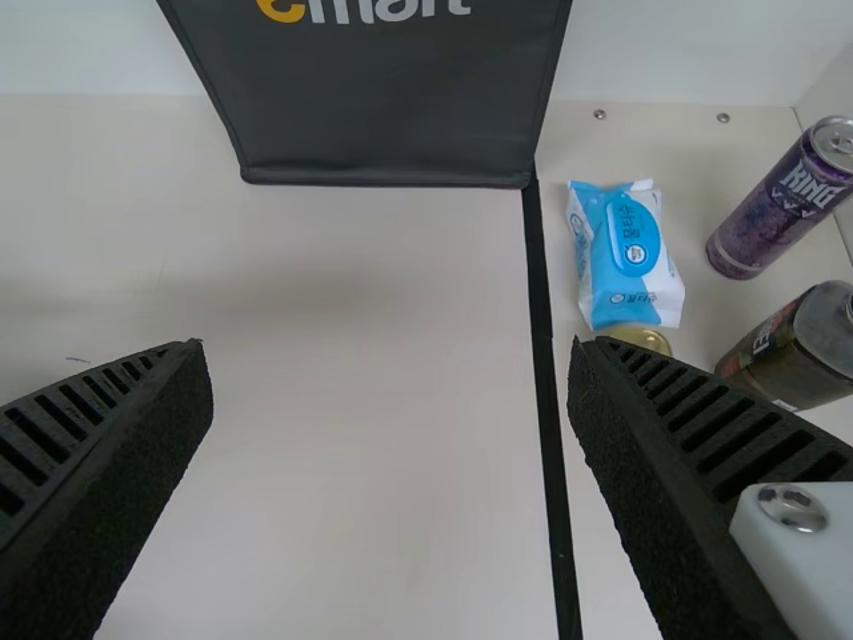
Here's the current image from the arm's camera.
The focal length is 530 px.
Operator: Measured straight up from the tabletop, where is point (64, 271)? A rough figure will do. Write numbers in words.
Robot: Zero millimetres.
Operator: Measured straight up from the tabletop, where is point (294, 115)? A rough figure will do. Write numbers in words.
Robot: Eighty-eight millimetres.
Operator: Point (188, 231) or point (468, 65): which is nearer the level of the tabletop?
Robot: Point (188, 231).
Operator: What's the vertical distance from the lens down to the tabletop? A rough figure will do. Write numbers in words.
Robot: Four hundred thirty-five millimetres.
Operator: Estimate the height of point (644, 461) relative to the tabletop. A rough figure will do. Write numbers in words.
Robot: Three hundred fifty-six millimetres.
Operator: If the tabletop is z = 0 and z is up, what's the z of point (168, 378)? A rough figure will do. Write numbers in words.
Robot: Three hundred forty-four millimetres.
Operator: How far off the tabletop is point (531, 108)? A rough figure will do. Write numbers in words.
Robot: Ninety-nine millimetres.
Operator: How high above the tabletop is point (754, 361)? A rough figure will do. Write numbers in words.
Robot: Sixty-four millimetres.
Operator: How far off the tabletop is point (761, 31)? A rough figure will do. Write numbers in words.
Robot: Eighty-nine millimetres.
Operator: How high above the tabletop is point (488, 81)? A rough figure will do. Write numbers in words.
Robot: One hundred twenty-seven millimetres.
